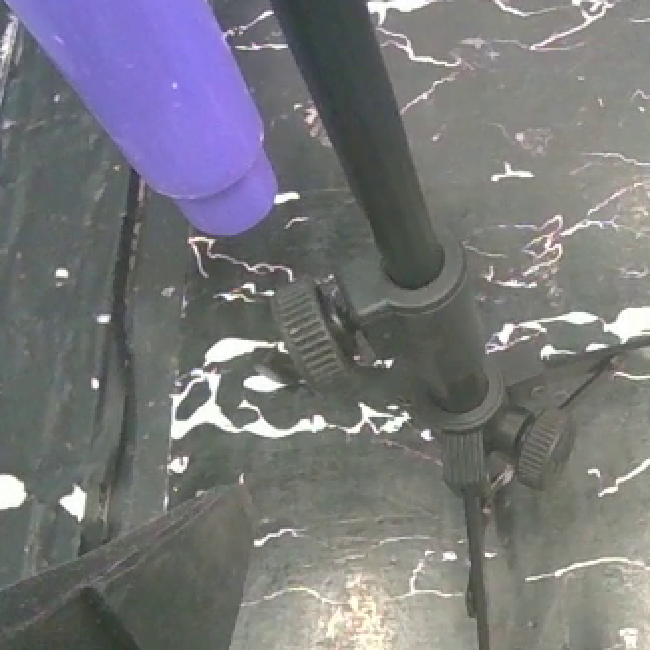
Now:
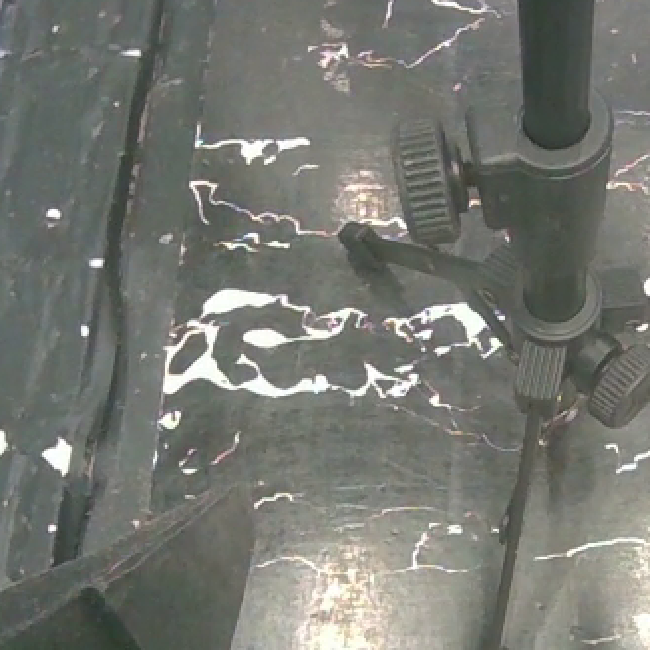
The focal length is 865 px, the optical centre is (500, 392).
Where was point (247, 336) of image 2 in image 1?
[247, 382]
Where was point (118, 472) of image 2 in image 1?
[132, 514]
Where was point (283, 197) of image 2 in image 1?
[274, 249]
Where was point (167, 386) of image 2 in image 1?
[174, 432]
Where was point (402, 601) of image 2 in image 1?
[402, 625]
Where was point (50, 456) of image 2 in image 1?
[67, 502]
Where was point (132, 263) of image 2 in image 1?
[136, 317]
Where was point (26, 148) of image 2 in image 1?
[34, 212]
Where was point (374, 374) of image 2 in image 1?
[368, 413]
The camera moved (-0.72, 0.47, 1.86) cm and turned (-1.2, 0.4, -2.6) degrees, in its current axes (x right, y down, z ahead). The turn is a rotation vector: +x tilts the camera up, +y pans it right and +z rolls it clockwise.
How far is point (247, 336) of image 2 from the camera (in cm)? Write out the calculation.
Same point in image 1: (247, 382)
Lens distortion: small
Corrected for the turn = (247, 382) rotated by (1.2, -0.4, 2.6) degrees = (241, 352)
Disparity in y = 352 - 336 = 16 px
Pixels from centre = 352 - 392 = -40 px
Depth = (focal length * move down - pixels from centre * move ahead) / disparity = (865 * 0.47 - (-40) * 1.86) / 16 = (406.55 - (-74.4)) / 16 = 480.95 / 16 = 30.1 cm
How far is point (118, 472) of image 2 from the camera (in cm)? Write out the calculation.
Same point in image 1: (132, 514)
Lens distortion: small
Corrected for the turn = (132, 514) rotated by (1.2, -0.4, 2.6) degrees = (121, 479)
Disparity in y = 479 - 472 = 7 px, too small to triangulate
Depth: about 29.6 cm
